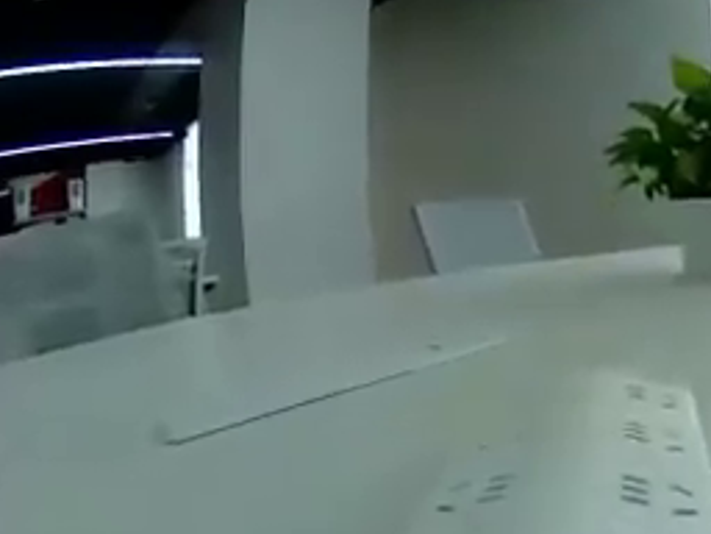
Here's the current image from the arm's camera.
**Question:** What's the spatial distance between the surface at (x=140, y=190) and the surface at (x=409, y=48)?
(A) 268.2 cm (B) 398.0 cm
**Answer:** B

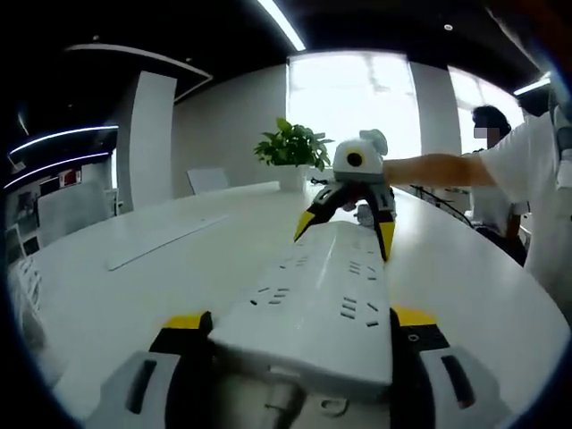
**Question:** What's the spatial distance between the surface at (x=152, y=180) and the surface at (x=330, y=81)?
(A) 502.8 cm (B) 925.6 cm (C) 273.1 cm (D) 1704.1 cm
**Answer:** C

